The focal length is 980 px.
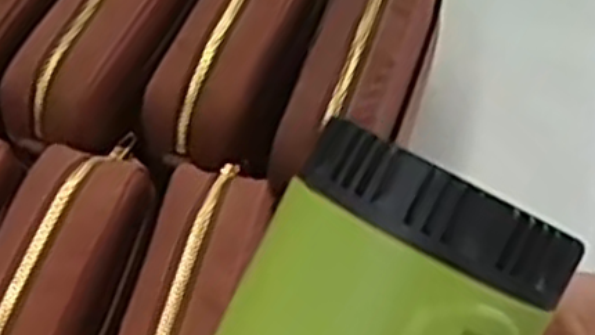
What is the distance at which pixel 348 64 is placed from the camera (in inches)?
20.58

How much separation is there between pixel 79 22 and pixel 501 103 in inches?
10.23

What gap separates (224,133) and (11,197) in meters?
0.115

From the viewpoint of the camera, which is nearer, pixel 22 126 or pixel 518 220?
pixel 518 220

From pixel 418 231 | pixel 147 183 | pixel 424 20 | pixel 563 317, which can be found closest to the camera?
pixel 418 231

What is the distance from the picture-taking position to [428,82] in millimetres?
588

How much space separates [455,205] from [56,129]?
354 mm

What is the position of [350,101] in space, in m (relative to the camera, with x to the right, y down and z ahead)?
(0.028, -0.034, 0.512)

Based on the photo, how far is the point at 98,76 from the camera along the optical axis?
1.712 ft

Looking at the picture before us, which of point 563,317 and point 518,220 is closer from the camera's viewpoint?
point 518,220

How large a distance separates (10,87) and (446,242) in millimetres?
372

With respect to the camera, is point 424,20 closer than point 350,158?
No

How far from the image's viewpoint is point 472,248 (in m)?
0.206

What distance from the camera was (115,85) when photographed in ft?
1.739

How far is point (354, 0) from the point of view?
0.552 meters

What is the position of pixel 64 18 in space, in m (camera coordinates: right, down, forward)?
(-0.128, -0.081, 0.541)

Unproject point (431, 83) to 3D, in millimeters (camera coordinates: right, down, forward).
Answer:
(80, -50, 588)

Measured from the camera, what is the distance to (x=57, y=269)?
1.511 ft

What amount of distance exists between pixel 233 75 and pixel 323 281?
1.085 ft

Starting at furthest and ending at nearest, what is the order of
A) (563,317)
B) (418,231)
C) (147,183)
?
(147,183) > (563,317) > (418,231)

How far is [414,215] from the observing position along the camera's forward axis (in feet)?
0.683

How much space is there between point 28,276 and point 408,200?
0.957ft

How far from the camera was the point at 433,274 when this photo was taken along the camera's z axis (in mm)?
204
